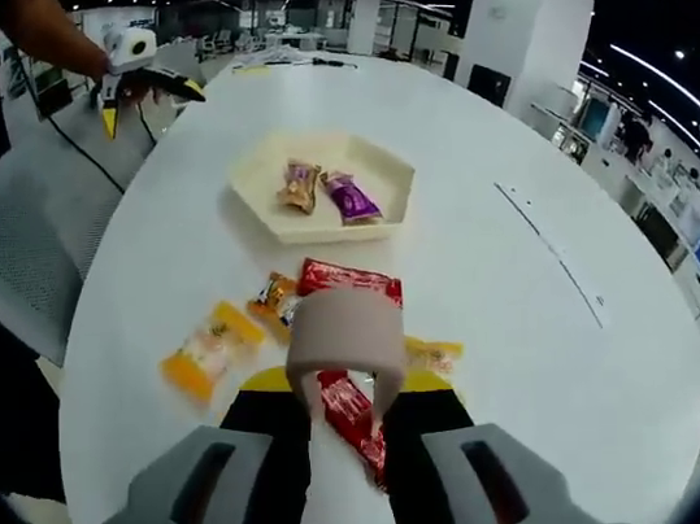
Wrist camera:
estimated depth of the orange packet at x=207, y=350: 16 cm
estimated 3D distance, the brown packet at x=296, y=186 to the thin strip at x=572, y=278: 38 cm
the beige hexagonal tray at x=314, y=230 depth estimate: 24 cm
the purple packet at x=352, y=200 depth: 28 cm
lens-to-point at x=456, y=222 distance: 32 cm
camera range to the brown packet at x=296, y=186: 29 cm
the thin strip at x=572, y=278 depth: 28 cm
